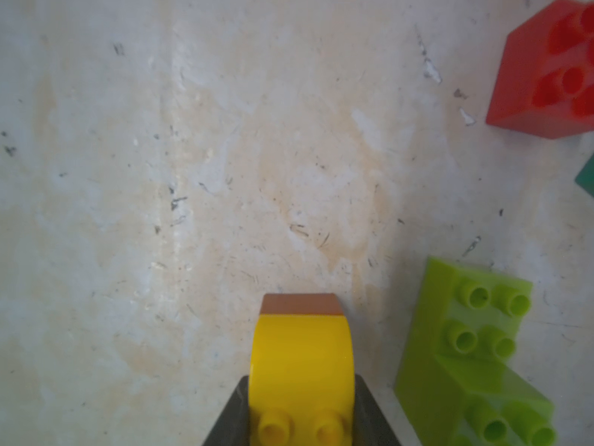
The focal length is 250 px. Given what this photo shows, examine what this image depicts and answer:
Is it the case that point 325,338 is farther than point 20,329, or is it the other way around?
point 20,329

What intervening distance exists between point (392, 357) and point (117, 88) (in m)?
0.151

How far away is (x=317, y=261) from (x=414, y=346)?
5.4cm

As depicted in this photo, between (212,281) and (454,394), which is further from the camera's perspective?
(212,281)

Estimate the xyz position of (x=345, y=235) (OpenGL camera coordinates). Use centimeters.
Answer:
(2.0, -0.6, -10.5)

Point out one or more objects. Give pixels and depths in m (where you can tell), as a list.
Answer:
- rounded yellow brick [301, 348]: 0.074 m
- red brick [568, 71]: 0.080 m
- brown brick [301, 304]

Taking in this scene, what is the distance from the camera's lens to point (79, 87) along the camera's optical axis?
0.097 metres

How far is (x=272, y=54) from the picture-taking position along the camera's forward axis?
0.318 ft

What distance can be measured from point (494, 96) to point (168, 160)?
0.129m

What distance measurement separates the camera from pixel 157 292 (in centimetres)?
10.6

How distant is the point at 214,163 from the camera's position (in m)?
0.101

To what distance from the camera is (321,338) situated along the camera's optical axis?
0.076 meters

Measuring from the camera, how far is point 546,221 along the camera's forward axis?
0.349 ft

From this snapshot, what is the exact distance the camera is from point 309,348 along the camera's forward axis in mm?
74

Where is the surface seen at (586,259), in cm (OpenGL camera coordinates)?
(12.9, -1.5, -10.9)

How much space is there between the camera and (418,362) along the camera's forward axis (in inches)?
3.94

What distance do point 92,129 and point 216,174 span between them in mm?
48
